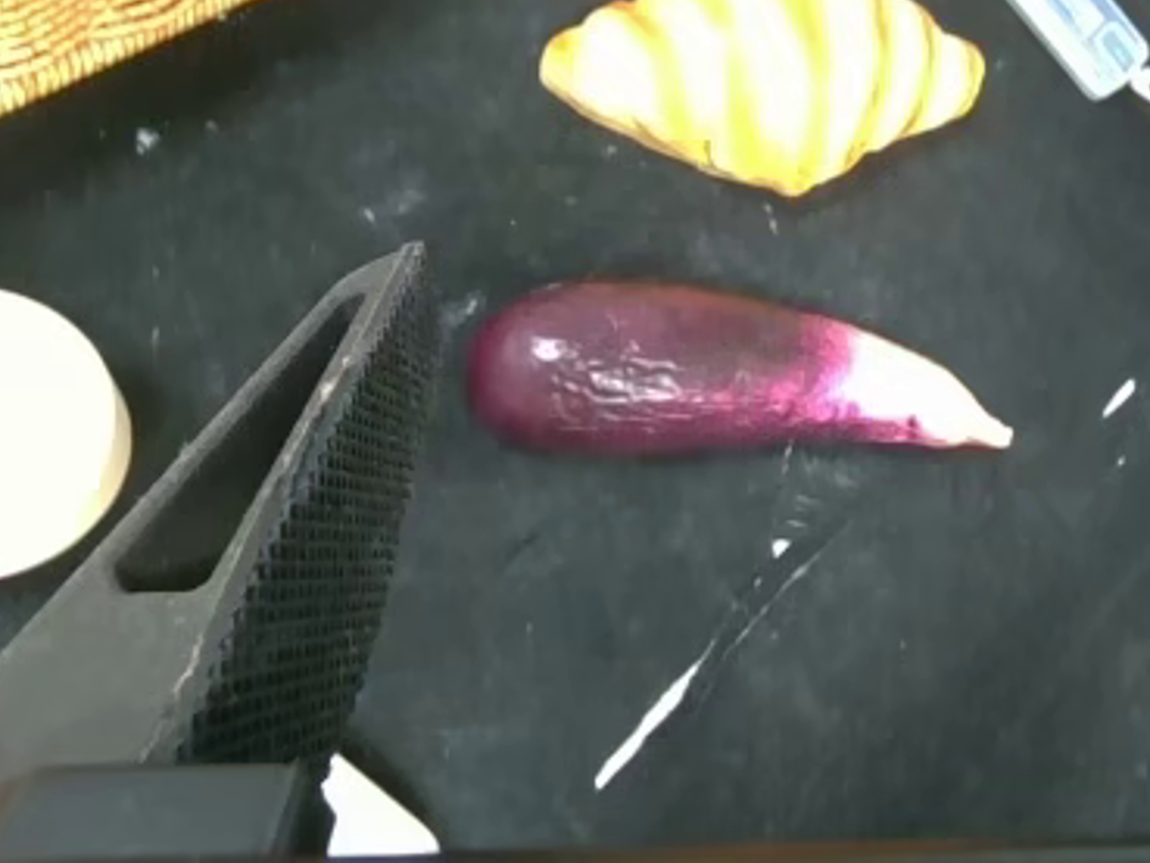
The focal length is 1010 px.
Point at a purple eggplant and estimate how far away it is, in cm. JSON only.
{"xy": [721, 375], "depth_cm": 26.4}
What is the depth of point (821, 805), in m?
0.272
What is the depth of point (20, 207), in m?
0.238
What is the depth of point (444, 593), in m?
0.251
